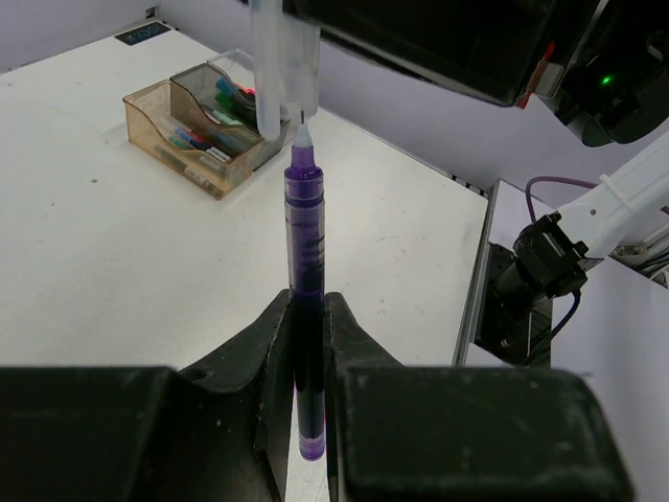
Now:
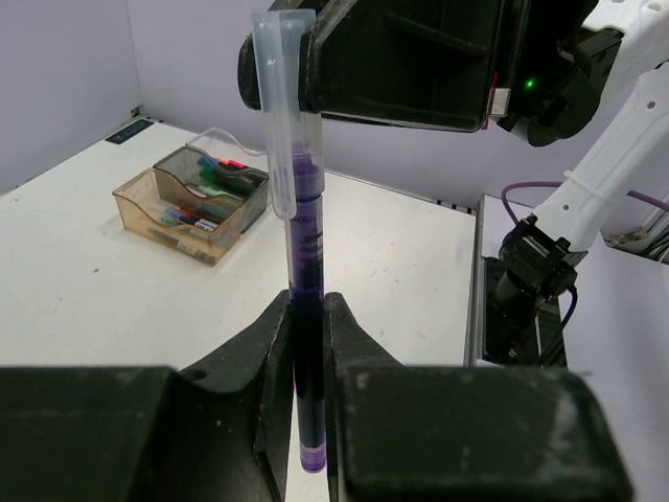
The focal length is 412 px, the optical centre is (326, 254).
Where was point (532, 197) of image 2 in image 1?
[545, 191]
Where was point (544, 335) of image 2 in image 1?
[535, 330]
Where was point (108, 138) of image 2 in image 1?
[118, 36]
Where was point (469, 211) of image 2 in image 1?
[482, 193]
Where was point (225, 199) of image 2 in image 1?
[241, 131]
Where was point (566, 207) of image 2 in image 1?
[593, 212]
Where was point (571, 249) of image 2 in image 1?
[587, 255]
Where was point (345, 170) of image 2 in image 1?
[365, 125]
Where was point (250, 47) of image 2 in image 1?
moved
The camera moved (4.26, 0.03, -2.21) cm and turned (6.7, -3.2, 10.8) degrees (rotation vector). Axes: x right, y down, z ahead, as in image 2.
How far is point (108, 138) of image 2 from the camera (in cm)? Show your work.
Same point in image 1: (118, 36)
Lens distortion: small
Corrected for the turn = (118, 36) rotated by (-6.7, 3.2, -10.8) degrees = (125, 136)
Disparity in x = 125 − 108 = 17 px
Pixels from centre = 125 − 326 = -201 px
Depth = (focal length × move right − pixels from centre × move ahead) ÷ disparity = (412 × 4.26 − (-201) × (-2.21)) ÷ 17 = (1755.12 − 444.21) ÷ 17 = 1310.91 ÷ 17 = 77.1 cm
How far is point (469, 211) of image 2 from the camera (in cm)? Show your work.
Same point in image 1: (482, 193)
Lens distortion: small
Corrected for the turn = (482, 193) rotated by (-6.7, 3.2, -10.8) degrees = (496, 210)
Disparity in x = 496 − 469 = 27 px
Pixels from centre = 496 − 326 = 170 px
Depth = (focal length × move right − pixels from centre × move ahead) ÷ disparity = (412 × 4.26 − 170 × (-2.21)) ÷ 27 = (1755.12 − (-375.7)) ÷ 27 = 2130.82 ÷ 27 = 78.9 cm
